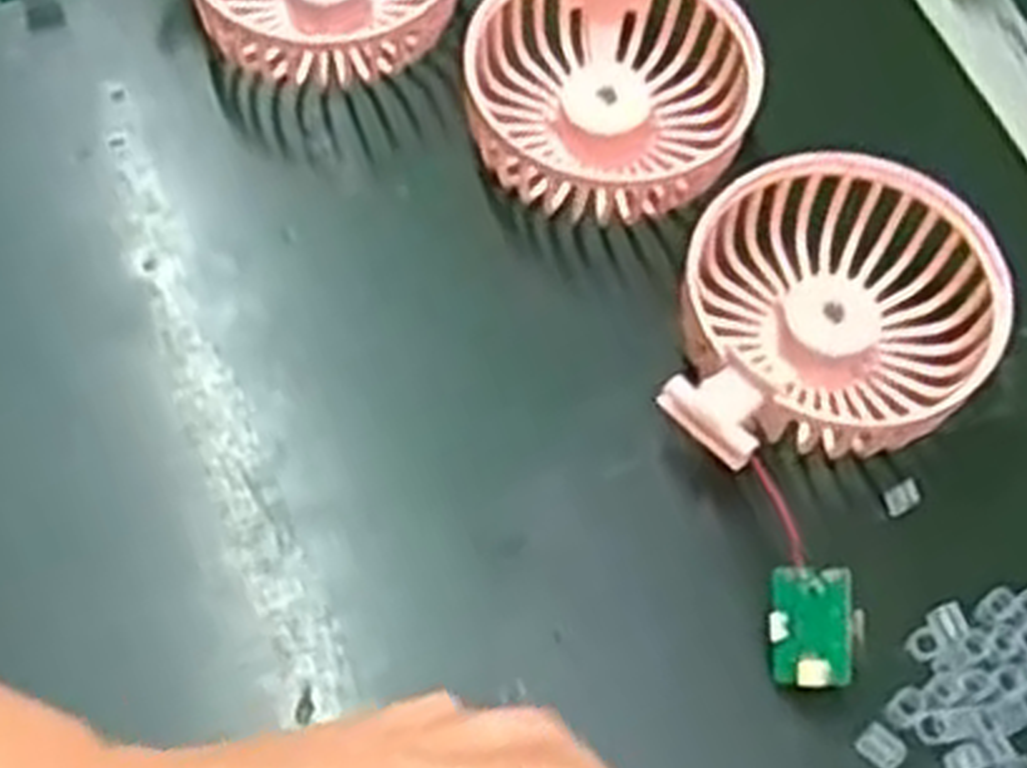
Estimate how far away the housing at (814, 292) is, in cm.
41.8
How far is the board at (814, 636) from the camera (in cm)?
37.6
